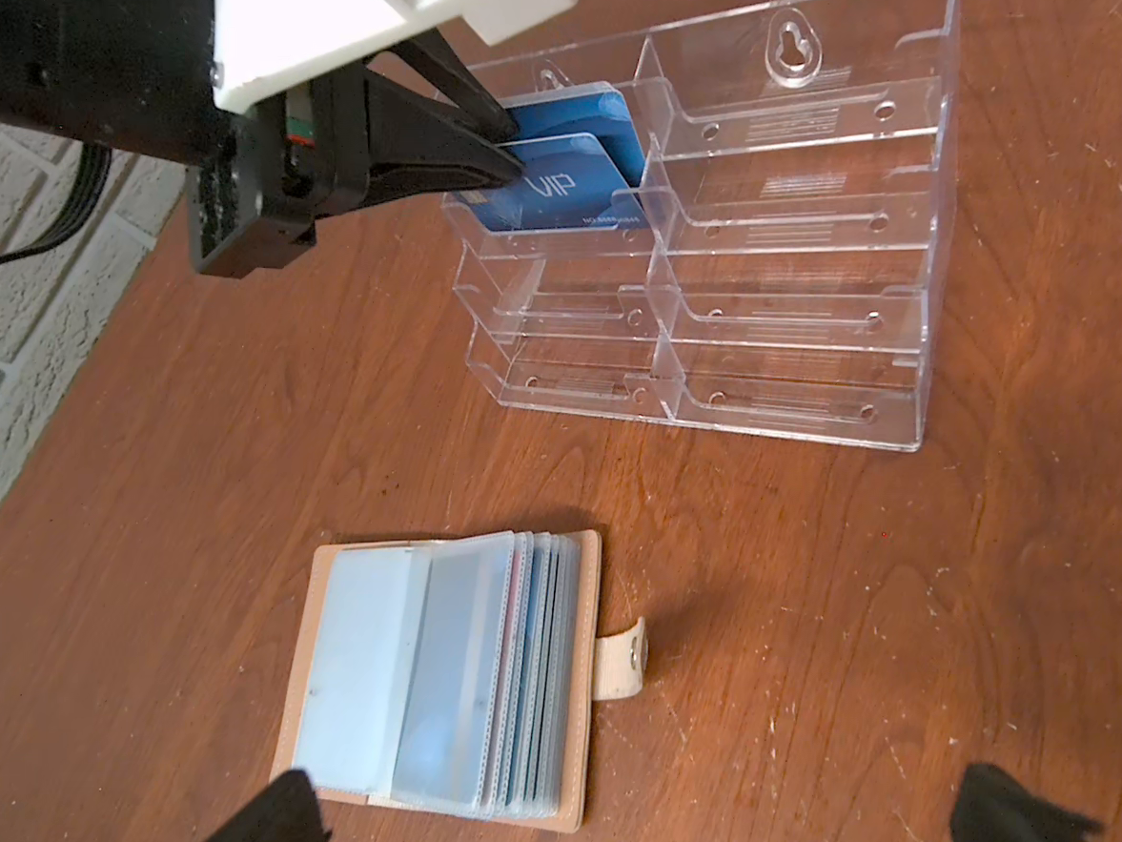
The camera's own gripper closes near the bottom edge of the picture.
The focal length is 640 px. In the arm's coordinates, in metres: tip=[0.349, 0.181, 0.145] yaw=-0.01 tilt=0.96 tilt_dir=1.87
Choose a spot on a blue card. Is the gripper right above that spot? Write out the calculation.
Blue card: at (561, 195)
Going straight down, the gripper lands at: (814, 783)
Error right in the picture: about -0.069 m
Error up in the picture: about 0.203 m
Picture right, in the arm's axes = (cos(yaw), sin(yaw)) = (cos(-0.01), sin(-0.01)) = (1.000, -0.010)
Picture up, in the arm's axes = (-sin(yaw), cos(yaw)) = (0.010, 1.000)
Move = error right * picture right + error up * picture up = -0.069 * (1.000, -0.010) + 0.203 * (0.010, 1.000) = (-0.067, 0.204) m
Goal = tip + move = (0.349, 0.181) + (-0.067, 0.204) = (0.282, 0.385) m
Distance to move = sqrt((-0.067)^2 + 0.204^2) = 0.215 m
Lined up (within 0.02 m)? 0.215 >= 0.02, so no
